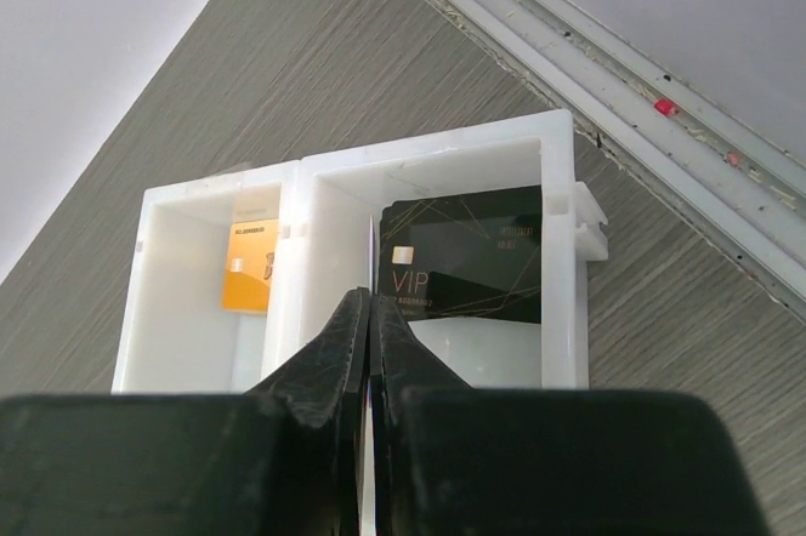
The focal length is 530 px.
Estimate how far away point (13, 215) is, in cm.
53.0
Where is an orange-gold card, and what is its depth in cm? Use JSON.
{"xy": [251, 235], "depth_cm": 32.0}
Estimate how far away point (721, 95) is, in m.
0.26
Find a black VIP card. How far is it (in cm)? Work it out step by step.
Pixel: (459, 241)
Opposite edges: (458, 195), (458, 315)
Size in the image = 315 - 195 = 120 px
Actual size ≈ 5.6 cm
Distance = focal length * actual size / size in the image = 530 * 5.6 / 120 = 24.7 cm
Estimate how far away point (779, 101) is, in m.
0.23
